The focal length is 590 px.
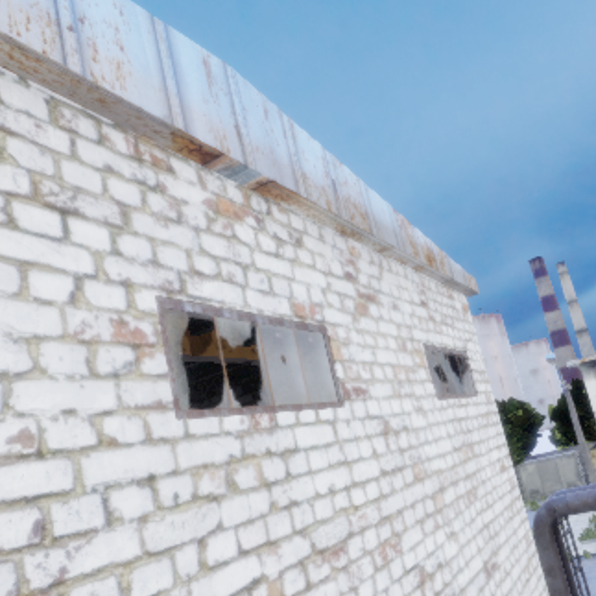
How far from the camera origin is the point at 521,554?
11.6 metres

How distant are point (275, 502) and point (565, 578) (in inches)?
528

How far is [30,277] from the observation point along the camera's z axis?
419cm

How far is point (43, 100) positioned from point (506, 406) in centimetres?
5941

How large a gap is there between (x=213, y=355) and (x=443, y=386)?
18.4ft

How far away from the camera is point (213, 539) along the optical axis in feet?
15.3

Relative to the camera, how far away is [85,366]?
4289 mm

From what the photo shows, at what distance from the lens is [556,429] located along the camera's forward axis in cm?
6051

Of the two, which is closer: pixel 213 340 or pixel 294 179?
pixel 294 179

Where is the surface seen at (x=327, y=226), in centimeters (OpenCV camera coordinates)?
(47, -100, 849)

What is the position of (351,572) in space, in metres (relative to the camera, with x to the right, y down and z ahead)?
(0.59, 2.95, 6.11)

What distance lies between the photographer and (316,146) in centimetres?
835

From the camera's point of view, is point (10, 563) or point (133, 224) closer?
point (10, 563)

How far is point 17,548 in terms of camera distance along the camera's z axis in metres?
3.47

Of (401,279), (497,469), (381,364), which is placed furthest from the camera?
(497,469)

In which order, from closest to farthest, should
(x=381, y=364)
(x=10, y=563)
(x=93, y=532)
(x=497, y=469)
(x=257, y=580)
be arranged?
1. (x=10, y=563)
2. (x=93, y=532)
3. (x=257, y=580)
4. (x=381, y=364)
5. (x=497, y=469)

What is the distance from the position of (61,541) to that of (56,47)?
3.43 m

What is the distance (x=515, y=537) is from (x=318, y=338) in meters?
7.50

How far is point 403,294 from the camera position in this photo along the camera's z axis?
10.4 m

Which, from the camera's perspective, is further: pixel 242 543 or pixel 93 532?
pixel 242 543

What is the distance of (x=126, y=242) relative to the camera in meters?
5.05

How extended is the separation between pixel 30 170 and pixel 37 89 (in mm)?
745

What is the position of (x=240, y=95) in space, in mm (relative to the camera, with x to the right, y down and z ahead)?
(-586, -2247, 6932)
